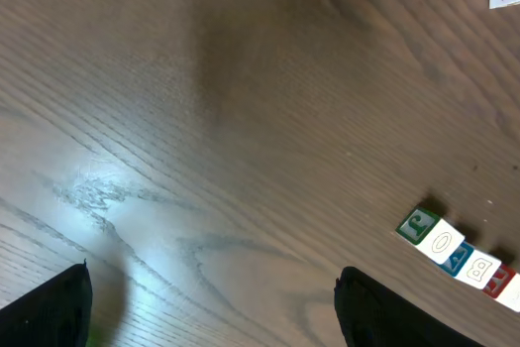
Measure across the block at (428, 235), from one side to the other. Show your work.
Physical size ≈ 3.0 cm
Edge pixels: (418, 249), (442, 219)
Apparent size = √((442 − 418)² + (249 − 219)²) = 38 px
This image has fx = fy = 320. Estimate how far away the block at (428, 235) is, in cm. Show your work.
Distance from the camera = focal length × physical size ÷ apparent size = 320 × 3.0 ÷ 38 = 25.3 cm
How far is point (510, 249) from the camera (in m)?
0.299
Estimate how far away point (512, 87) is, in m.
0.263
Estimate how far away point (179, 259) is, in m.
0.271
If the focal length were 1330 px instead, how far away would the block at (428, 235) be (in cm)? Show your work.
Distance from the camera = focal length × physical size ÷ apparent size = 1330 × 3.0 ÷ 38 = 105.0 cm
